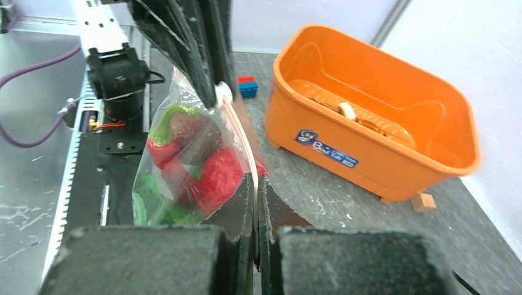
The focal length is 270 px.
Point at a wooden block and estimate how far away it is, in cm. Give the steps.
Pixel: (423, 202)
Endpoints: (413, 206), (433, 199)
Apparent span = sqrt((433 - 413)^2 + (206 - 199)^2) = 21 px
Physical span ≈ 4.1 cm
Distance = focal length * physical span / apparent span = 270 * 4.1 / 21 = 52.7 cm
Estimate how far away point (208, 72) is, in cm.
15.6
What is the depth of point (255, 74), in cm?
69.5
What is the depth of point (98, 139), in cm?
47.4
